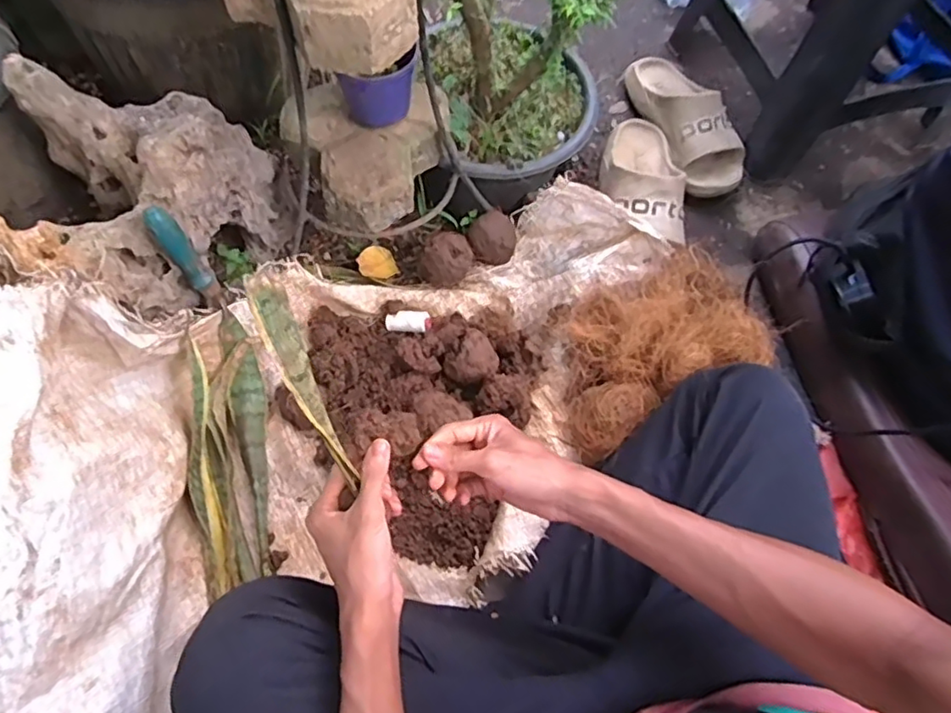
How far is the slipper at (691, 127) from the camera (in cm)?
91.5
